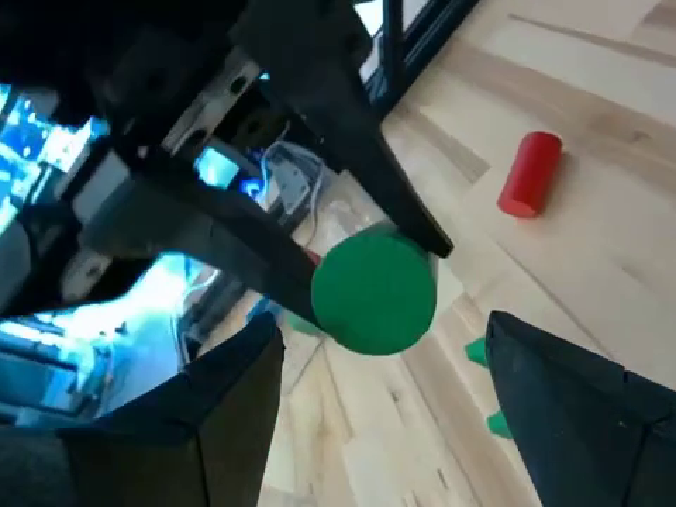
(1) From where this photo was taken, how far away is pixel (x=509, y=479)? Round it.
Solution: Estimated at 28 cm.
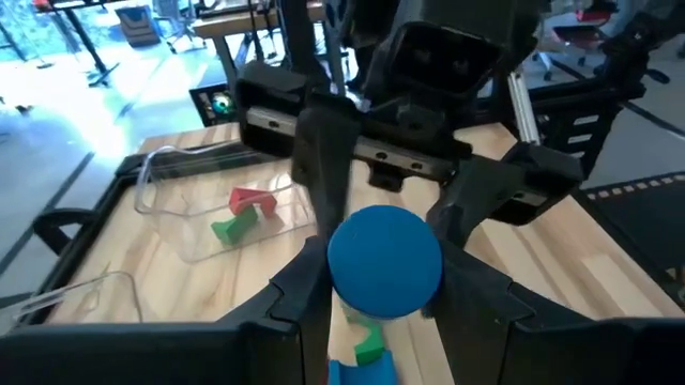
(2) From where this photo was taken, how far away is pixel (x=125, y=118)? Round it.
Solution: Estimated at 317 cm.
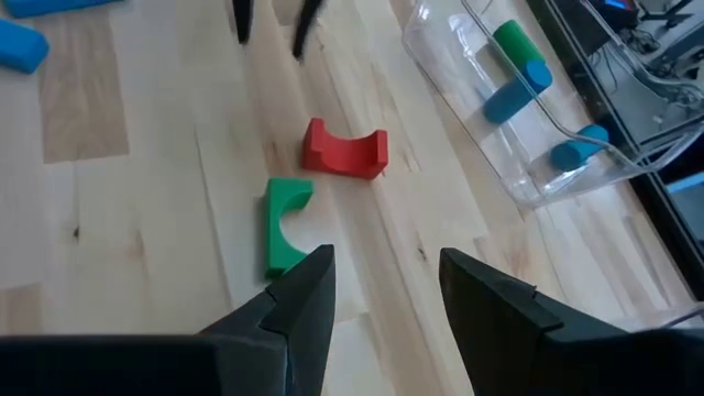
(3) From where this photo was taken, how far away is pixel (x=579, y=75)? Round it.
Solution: Estimated at 45 cm.
